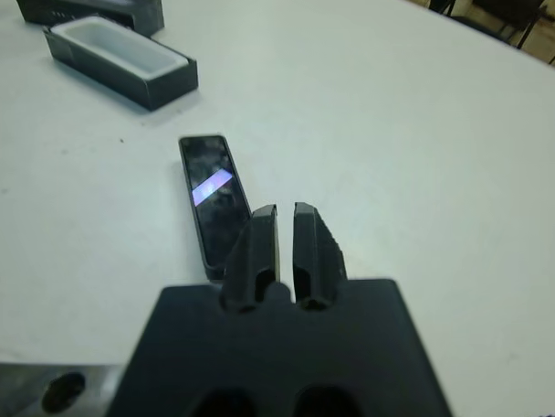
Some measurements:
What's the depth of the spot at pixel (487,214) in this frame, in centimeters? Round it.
19 centimeters
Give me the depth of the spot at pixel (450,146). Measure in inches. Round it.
9 inches
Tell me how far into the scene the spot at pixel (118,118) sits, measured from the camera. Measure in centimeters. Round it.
19 centimeters
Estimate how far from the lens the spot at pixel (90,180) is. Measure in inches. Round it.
6 inches
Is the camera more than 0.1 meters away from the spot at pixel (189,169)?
yes
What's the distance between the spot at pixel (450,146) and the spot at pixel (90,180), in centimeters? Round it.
27 centimeters
